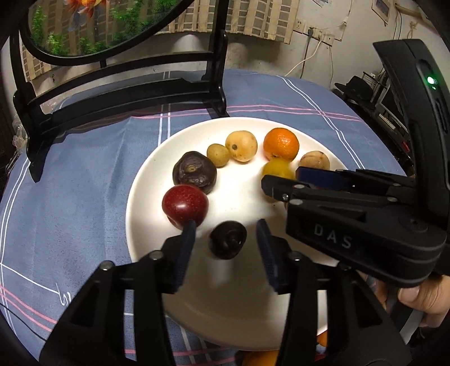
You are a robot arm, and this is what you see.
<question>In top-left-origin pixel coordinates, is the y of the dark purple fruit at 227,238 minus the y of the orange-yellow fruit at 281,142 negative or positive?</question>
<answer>Positive</answer>
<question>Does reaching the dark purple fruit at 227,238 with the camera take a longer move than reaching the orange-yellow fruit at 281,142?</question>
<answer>No</answer>
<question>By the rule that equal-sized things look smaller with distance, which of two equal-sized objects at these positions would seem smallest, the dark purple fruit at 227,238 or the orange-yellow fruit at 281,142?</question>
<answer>The orange-yellow fruit</answer>
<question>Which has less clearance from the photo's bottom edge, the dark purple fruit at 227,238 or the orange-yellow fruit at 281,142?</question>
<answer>The dark purple fruit</answer>
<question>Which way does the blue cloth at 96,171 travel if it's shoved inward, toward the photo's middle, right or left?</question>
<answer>Right</answer>
